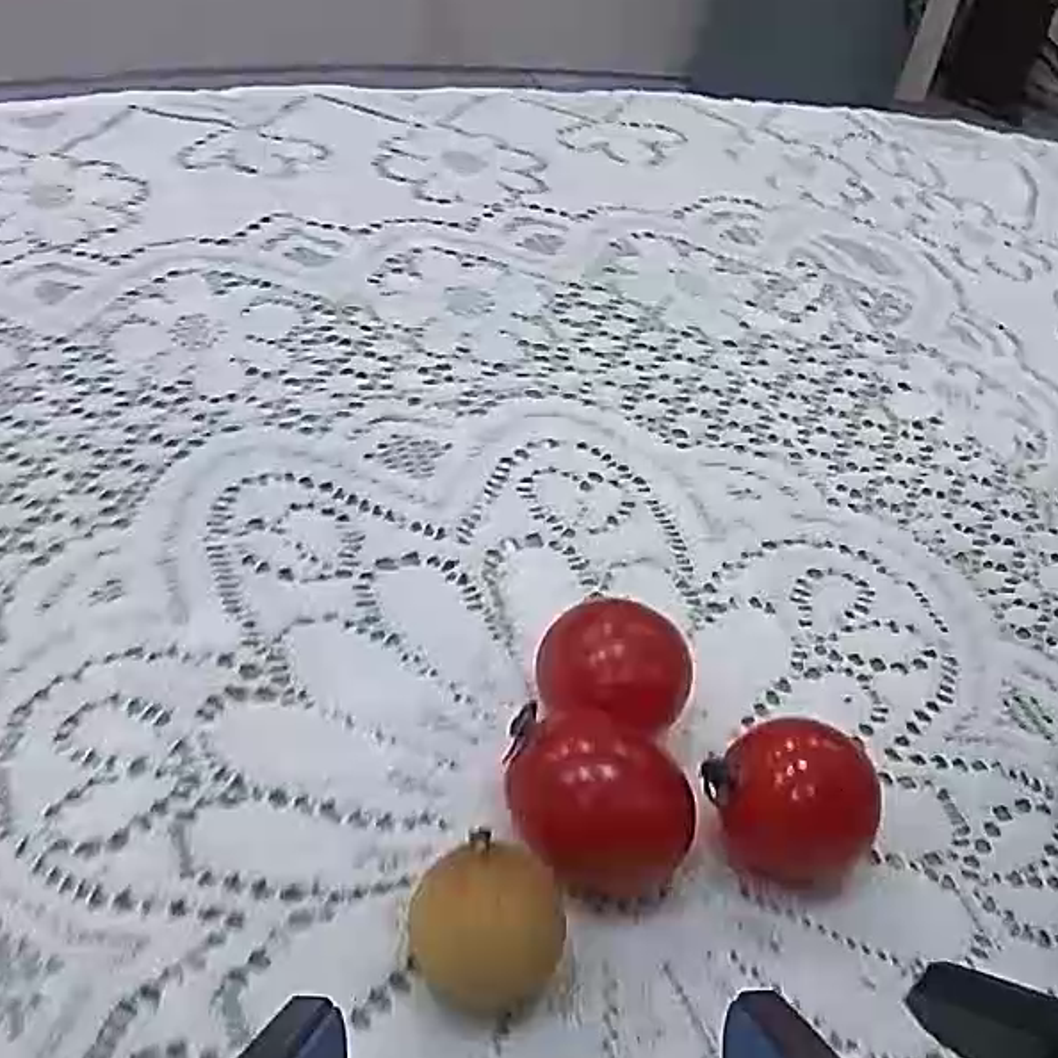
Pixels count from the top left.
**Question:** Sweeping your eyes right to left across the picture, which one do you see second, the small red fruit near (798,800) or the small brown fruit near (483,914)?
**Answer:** the small brown fruit

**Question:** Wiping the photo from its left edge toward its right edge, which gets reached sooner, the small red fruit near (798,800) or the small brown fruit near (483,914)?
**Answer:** the small brown fruit

